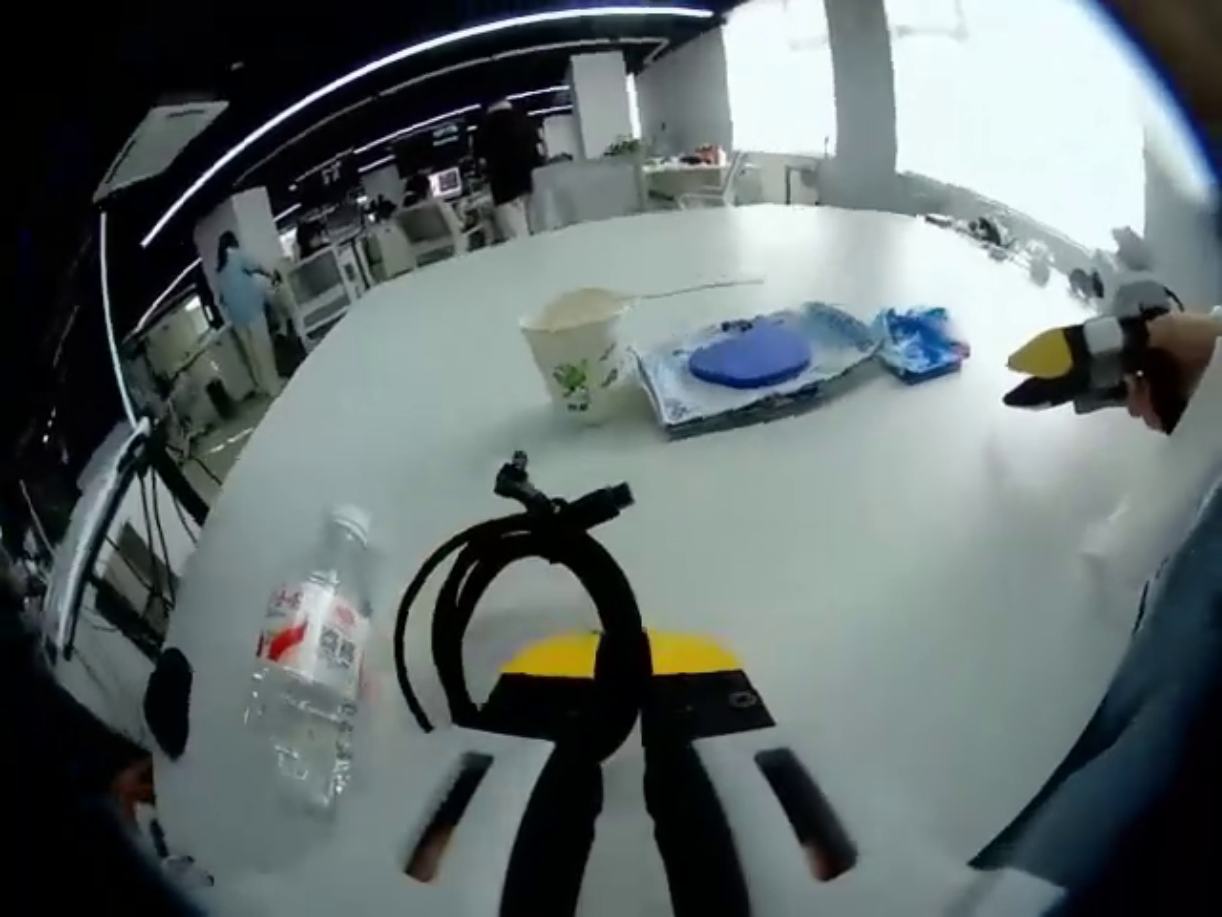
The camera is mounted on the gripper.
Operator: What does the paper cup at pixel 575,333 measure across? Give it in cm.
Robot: About 6.0 cm
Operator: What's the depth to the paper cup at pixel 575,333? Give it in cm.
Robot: About 23.8 cm
